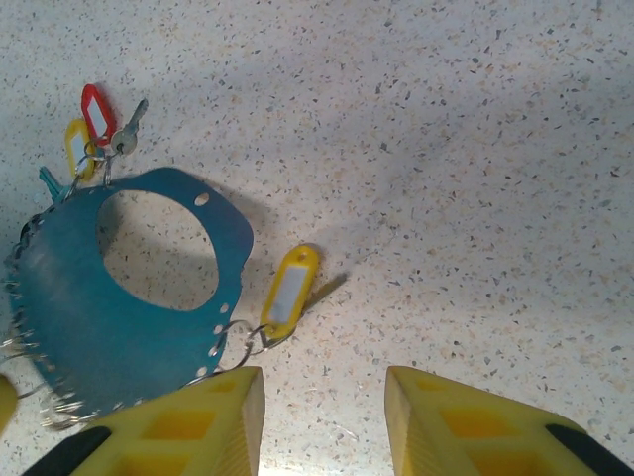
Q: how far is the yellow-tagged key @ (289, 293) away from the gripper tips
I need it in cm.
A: 10.4 cm
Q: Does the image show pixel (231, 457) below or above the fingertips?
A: below
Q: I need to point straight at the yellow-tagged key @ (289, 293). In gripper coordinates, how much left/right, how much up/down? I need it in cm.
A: left 1.6 cm, down 3.7 cm
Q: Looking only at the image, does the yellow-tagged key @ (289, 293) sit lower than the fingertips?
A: no
